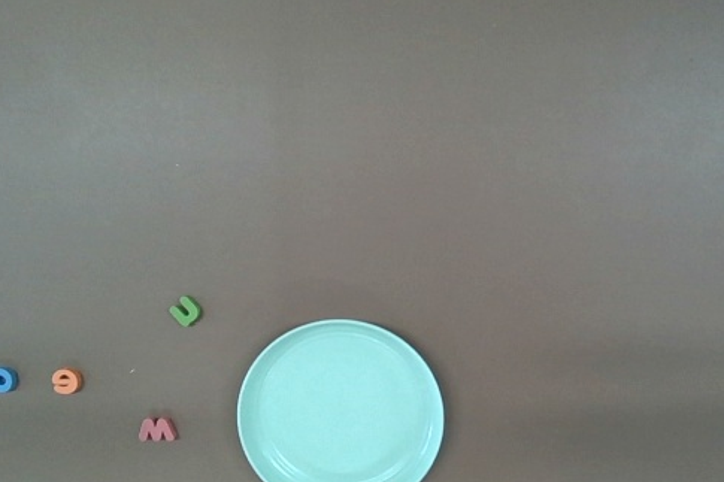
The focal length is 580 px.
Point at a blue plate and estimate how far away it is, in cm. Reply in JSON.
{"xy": [339, 397], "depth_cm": 57.1}
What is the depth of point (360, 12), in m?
0.515
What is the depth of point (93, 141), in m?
0.538
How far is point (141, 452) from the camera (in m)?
0.590
